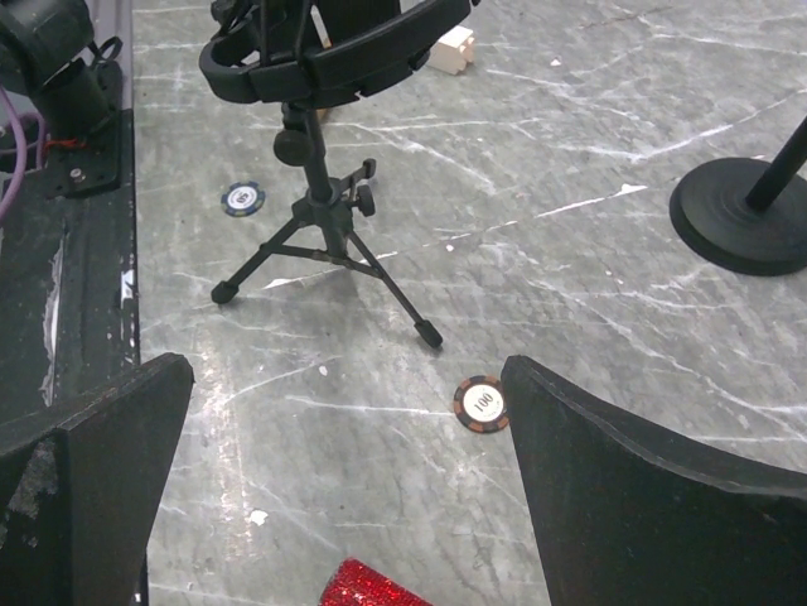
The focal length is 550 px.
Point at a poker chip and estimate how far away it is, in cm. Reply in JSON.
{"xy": [481, 410], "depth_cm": 36.5}
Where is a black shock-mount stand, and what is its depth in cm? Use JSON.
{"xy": [336, 196], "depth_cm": 36.1}
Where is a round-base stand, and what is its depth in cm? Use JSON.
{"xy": [767, 243], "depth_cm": 39.6}
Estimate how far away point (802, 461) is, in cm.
33.1
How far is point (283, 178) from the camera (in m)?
0.50
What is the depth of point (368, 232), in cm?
45.9
